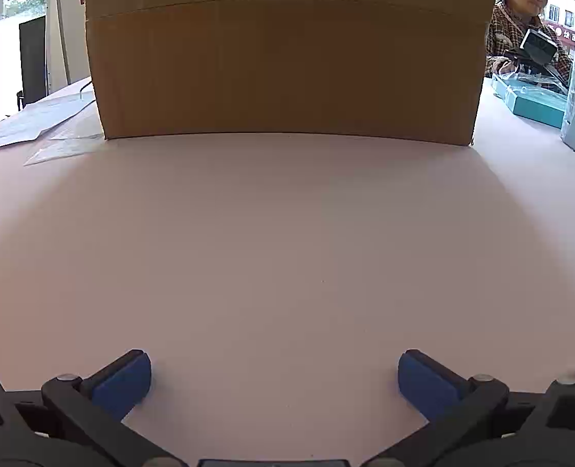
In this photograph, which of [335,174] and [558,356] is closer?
[558,356]

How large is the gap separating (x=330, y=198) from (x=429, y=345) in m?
0.136

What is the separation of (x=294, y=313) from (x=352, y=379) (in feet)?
0.147

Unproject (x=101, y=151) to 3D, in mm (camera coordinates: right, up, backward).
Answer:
(-189, 87, -355)

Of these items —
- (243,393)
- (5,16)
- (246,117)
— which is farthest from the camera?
(5,16)

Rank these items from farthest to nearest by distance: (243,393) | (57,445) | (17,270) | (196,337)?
(17,270)
(196,337)
(243,393)
(57,445)

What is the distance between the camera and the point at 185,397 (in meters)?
0.138

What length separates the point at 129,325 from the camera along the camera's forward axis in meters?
0.168

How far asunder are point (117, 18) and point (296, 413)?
0.341 m

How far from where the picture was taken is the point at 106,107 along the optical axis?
13.47 inches

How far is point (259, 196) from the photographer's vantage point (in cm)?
27.0

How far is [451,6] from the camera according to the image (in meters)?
0.261

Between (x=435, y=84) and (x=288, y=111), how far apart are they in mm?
141

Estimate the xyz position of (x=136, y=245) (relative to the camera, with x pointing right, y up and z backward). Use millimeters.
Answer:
(-92, -7, -222)

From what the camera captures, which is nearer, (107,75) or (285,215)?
(285,215)

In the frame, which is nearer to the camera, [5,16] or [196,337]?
[196,337]

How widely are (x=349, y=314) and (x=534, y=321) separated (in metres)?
0.103

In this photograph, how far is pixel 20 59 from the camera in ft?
5.456

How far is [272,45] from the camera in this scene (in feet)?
1.043

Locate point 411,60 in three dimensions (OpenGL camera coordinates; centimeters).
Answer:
(10.8, 15.3, -30.1)

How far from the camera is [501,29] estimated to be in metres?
0.934

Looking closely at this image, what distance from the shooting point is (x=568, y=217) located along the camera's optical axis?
26.4 cm

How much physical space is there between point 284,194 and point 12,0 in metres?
2.562
